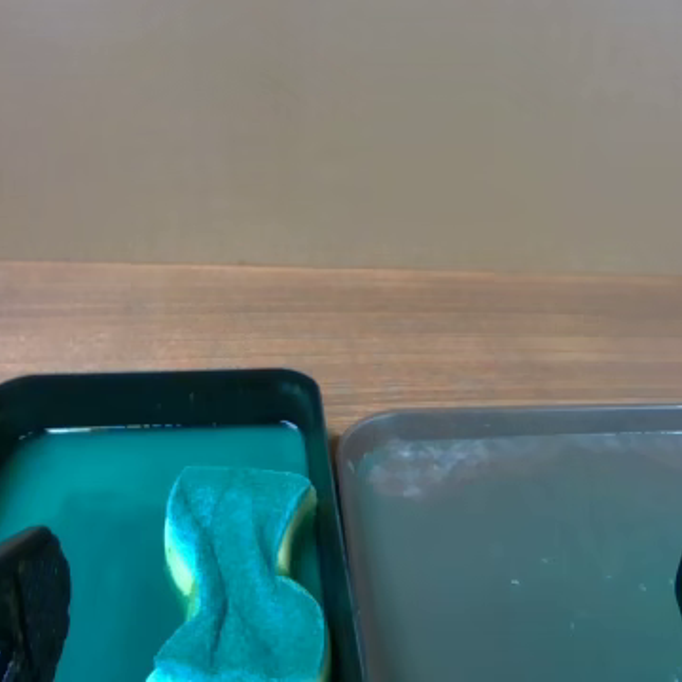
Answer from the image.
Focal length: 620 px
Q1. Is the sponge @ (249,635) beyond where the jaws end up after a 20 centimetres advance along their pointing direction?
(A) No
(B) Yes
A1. A

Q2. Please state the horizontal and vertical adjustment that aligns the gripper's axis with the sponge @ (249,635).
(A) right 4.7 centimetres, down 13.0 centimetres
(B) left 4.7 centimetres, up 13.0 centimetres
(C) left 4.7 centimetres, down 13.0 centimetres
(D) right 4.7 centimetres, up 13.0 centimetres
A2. C

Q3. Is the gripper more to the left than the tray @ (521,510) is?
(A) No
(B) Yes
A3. B

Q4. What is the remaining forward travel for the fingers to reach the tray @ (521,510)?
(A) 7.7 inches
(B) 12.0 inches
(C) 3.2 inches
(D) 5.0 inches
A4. A

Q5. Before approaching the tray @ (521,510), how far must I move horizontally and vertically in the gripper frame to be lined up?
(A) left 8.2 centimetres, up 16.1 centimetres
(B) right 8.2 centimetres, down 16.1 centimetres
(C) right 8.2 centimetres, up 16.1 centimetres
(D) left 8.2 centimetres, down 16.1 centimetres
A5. B

